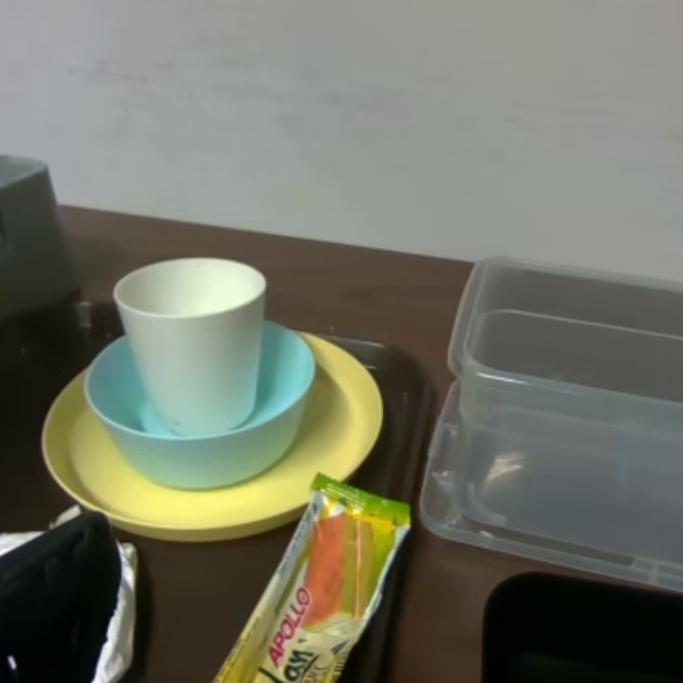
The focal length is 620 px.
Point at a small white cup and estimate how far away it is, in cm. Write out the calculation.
Pixel: (213, 369)
Endpoints: (131, 347), (260, 347)
Size in pixels = 260 - 131 = 129 px
Actual size ≈ 6.3 cm
Depth = focal length × actual size / size in pixels = 620 × 6.3 / 129 = 30.3 cm
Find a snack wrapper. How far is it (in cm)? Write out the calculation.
Pixel: (319, 604)
Endpoints: (274, 574), (367, 621)
Size in pixels = √((367 - 274)² + (621 - 574)²) = 104 px
Actual size ≈ 4.3 cm
Depth = focal length × actual size / size in pixels = 620 × 4.3 / 104 = 25.6 cm
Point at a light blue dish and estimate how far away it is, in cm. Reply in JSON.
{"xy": [217, 461], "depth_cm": 29.9}
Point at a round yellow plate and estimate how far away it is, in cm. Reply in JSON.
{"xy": [226, 513], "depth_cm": 30.6}
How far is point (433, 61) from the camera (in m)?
0.529
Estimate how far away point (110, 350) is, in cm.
34.6
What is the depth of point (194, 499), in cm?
31.1
